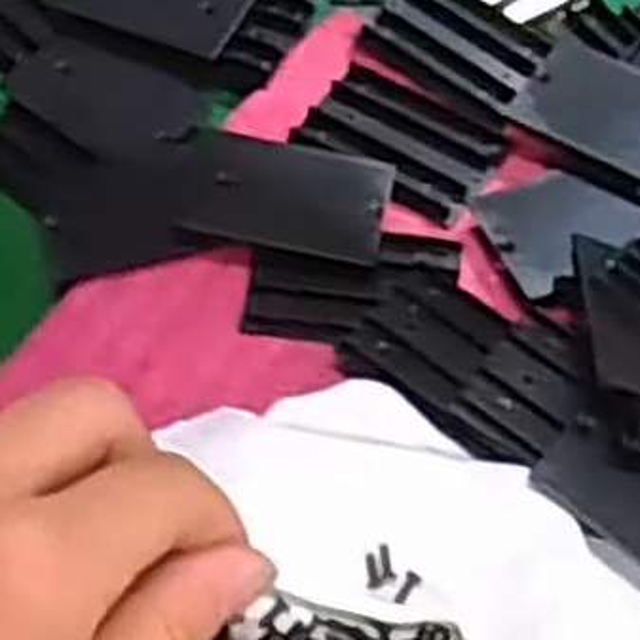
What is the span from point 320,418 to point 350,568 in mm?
38

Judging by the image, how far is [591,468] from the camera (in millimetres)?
328

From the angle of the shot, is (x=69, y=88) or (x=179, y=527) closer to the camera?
(x=179, y=527)

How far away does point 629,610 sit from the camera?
324mm

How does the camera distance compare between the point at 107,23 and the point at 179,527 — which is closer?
the point at 179,527

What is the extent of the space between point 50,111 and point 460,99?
11.9 cm

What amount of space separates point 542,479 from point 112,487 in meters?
0.113

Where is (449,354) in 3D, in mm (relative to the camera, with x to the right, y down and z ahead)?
(32, 8, 349)

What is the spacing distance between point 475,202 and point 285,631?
0.430 ft

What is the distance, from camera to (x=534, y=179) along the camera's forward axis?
0.392m

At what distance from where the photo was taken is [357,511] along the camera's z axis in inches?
13.25

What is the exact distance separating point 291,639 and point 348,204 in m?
0.120

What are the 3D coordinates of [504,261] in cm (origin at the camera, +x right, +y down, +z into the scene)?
(4.8, -1.5, 37.3)

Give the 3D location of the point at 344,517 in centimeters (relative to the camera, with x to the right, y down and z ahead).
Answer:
(0.6, 4.7, 33.6)

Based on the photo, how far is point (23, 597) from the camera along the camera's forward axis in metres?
0.235

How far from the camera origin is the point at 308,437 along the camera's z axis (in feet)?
1.128

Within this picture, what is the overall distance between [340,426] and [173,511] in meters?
0.082

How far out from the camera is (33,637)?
23.7cm

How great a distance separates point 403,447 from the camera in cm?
34.3

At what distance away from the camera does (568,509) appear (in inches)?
12.88
